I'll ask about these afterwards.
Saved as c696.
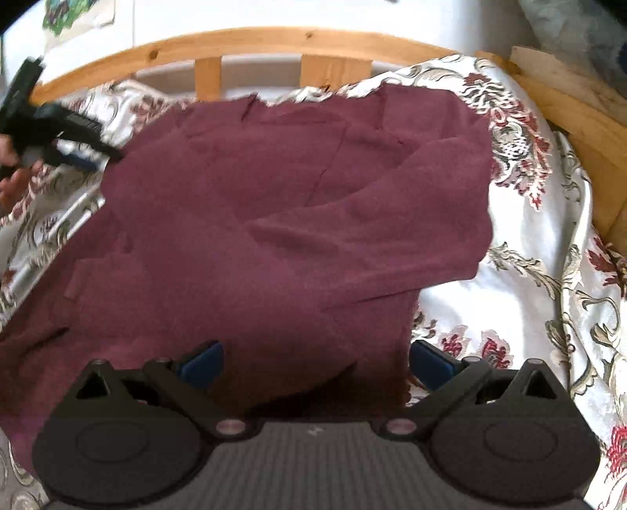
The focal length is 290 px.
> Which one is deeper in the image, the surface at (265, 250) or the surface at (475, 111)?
surface at (475, 111)
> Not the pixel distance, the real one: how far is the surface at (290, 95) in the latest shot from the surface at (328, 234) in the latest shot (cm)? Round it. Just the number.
29
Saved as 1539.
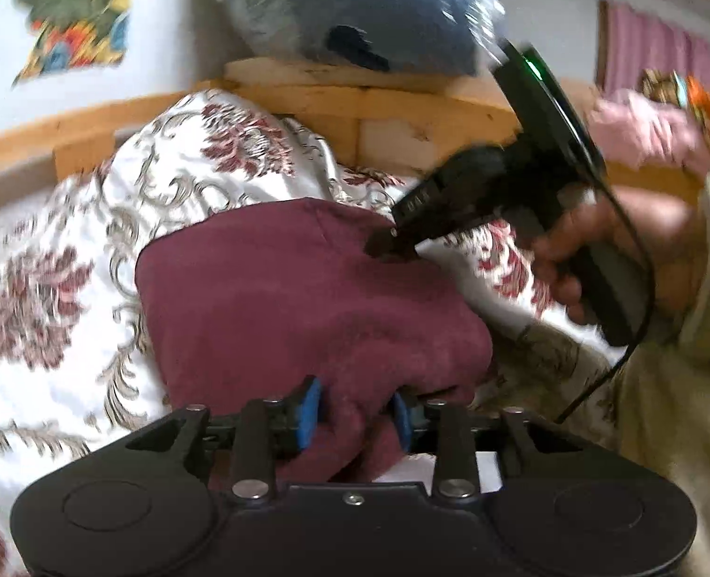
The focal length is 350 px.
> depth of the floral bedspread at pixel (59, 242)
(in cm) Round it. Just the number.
29
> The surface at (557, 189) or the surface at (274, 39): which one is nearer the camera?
surface at (557, 189)
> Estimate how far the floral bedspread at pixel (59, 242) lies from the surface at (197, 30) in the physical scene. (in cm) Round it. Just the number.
55
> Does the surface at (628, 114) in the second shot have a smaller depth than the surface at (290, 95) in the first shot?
Yes.
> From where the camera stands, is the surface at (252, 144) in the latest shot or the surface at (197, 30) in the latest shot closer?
surface at (252, 144) in the latest shot
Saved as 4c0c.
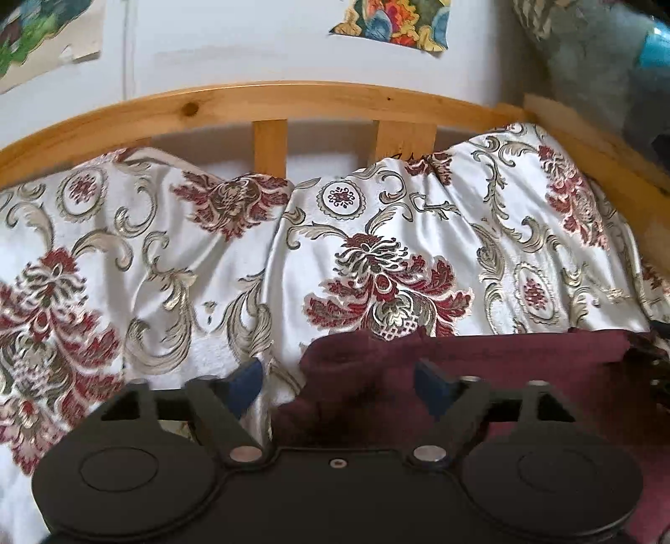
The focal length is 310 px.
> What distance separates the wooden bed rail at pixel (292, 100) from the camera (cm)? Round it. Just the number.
35
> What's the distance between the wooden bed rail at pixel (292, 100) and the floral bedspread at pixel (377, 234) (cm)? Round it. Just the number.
21
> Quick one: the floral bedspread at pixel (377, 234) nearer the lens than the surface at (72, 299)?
No.
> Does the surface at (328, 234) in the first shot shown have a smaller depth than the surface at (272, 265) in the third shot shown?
Yes.
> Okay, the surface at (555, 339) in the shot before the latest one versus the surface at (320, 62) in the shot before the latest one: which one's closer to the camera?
surface at (555, 339) in the shot before the latest one
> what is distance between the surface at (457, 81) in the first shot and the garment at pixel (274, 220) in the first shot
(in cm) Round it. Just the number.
29
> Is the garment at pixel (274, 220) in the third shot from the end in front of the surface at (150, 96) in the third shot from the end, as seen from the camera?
Yes.
